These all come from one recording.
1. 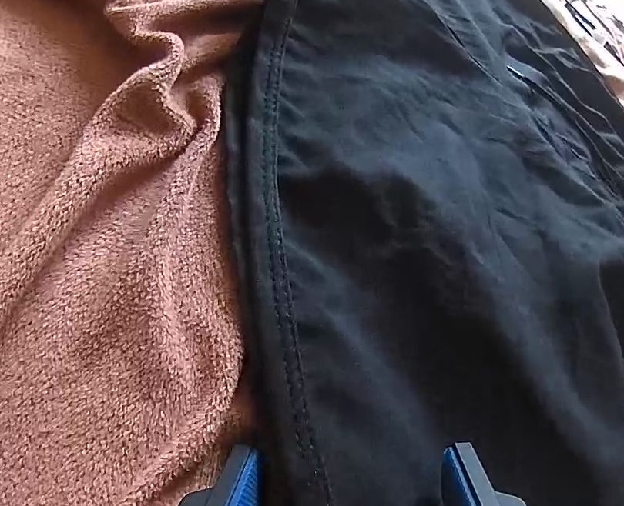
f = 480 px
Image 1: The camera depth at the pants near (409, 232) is 14 centimetres.
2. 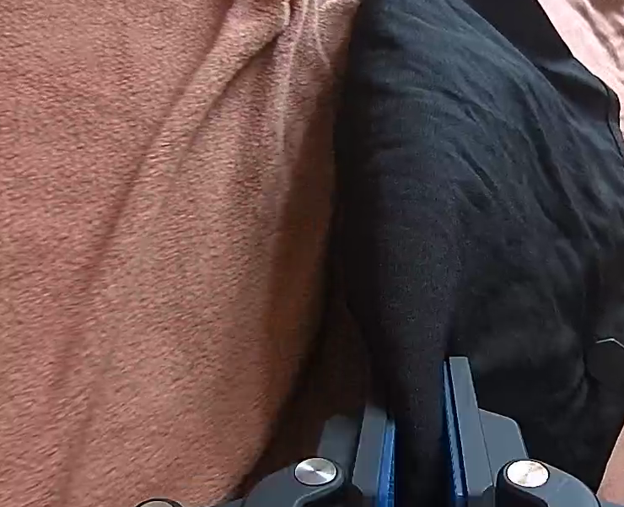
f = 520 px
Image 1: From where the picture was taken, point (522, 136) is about 20 centimetres away.
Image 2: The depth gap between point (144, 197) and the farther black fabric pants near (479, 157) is 2 centimetres.
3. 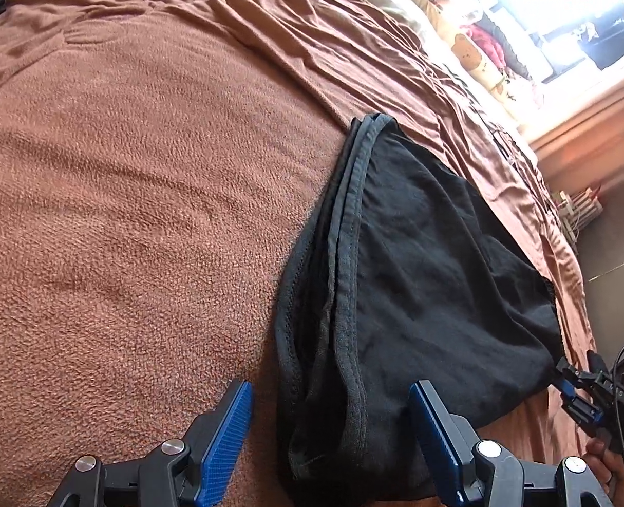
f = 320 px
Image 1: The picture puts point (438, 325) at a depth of 13 centimetres.
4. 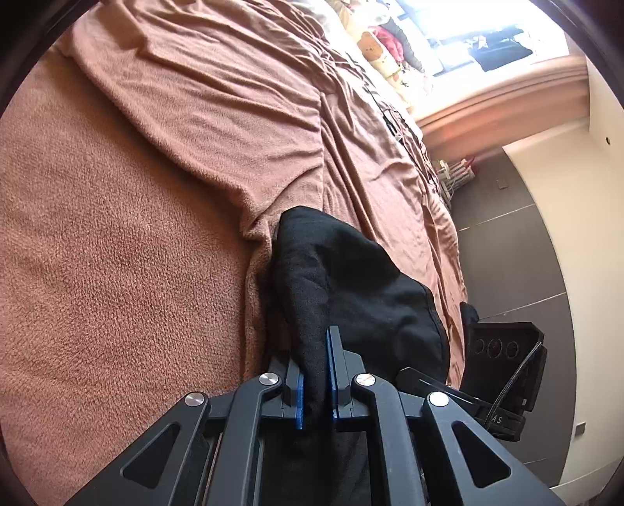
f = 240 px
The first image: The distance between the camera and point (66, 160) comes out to 12 centimetres.
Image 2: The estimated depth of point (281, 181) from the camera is 16 centimetres.
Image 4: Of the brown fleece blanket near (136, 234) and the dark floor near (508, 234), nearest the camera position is the brown fleece blanket.
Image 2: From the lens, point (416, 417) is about 10 centimetres away.
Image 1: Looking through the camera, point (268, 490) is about 10 centimetres away.
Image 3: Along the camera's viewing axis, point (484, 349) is 19 centimetres out.
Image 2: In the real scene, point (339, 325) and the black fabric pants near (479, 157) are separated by 7 centimetres, point to point.
